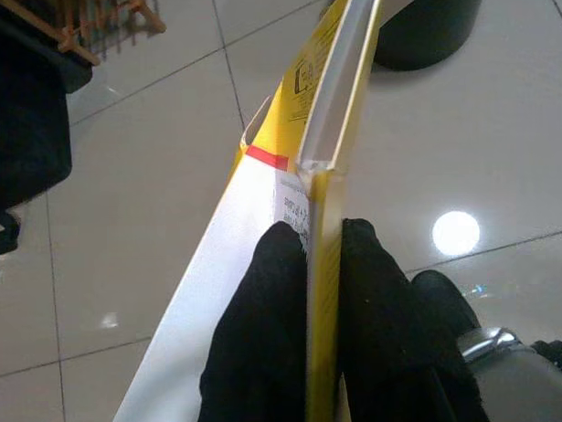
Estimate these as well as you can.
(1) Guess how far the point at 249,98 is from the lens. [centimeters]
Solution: 76.0 cm
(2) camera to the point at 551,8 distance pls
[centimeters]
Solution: 59.7 cm
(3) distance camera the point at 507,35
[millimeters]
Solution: 612 mm
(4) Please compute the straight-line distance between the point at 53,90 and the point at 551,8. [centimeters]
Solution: 103.7 cm
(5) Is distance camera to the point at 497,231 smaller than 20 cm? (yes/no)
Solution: no
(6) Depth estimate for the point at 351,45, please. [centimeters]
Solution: 7.9 cm
